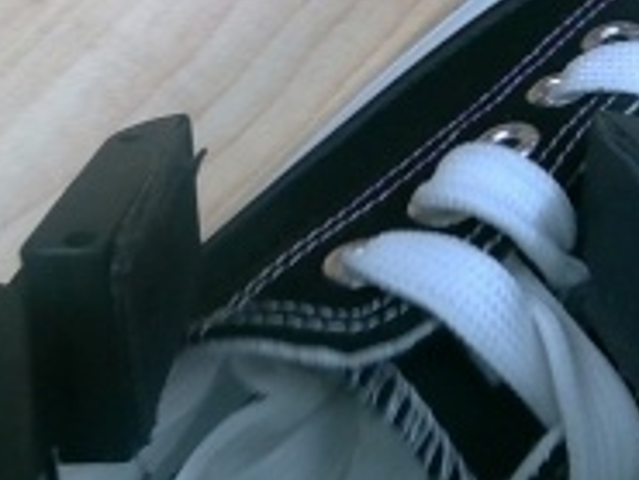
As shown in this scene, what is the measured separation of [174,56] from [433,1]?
62 millimetres

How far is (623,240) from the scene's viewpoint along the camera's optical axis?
93 mm

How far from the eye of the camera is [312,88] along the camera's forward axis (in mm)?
171

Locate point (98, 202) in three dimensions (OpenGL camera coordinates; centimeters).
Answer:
(-2.5, 0.4, -8.4)

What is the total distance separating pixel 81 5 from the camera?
17.6 centimetres

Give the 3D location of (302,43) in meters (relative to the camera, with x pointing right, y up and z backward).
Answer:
(-0.004, 0.046, -0.173)

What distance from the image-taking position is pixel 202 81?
0.173 meters

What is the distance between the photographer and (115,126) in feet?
0.565

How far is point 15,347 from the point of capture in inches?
2.77

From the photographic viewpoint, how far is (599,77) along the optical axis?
0.118m

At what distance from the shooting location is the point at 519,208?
10.5 cm

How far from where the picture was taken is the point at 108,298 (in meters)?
0.076

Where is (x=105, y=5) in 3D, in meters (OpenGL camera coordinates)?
(-0.051, 0.056, -0.176)
